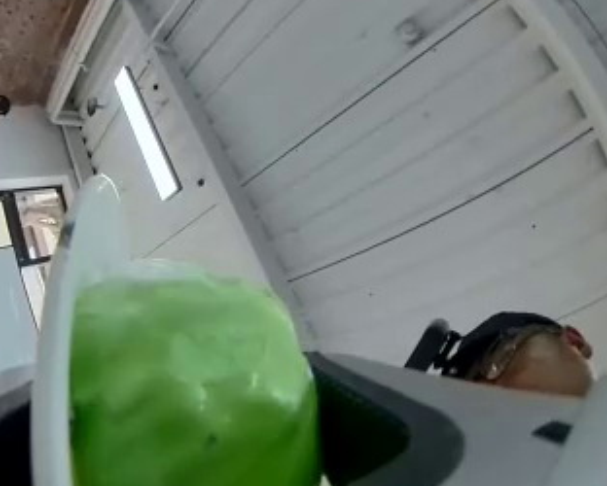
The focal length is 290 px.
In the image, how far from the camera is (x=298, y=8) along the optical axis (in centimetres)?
153.2

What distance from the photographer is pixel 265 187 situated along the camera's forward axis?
75.37 inches

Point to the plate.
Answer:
[61, 343]

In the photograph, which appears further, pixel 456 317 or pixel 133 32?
pixel 133 32

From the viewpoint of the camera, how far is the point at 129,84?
1.763m

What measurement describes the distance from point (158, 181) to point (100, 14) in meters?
1.802

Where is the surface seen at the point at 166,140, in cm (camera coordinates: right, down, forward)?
(-111.5, -87.9, 219.2)

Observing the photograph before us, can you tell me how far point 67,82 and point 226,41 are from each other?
2.028 meters

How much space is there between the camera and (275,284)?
185.1 cm

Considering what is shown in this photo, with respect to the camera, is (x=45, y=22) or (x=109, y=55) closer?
(x=45, y=22)

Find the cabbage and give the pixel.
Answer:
(189, 424)

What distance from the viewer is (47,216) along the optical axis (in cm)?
247.9

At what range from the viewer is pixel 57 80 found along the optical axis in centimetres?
224.6

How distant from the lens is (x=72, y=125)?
8.986 feet

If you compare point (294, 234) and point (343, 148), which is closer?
point (343, 148)

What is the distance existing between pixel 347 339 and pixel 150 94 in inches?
98.91

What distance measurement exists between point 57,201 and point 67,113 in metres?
1.173

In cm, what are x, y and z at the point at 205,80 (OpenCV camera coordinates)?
(-65.8, -122.0, 190.7)

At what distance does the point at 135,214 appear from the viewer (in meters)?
2.581
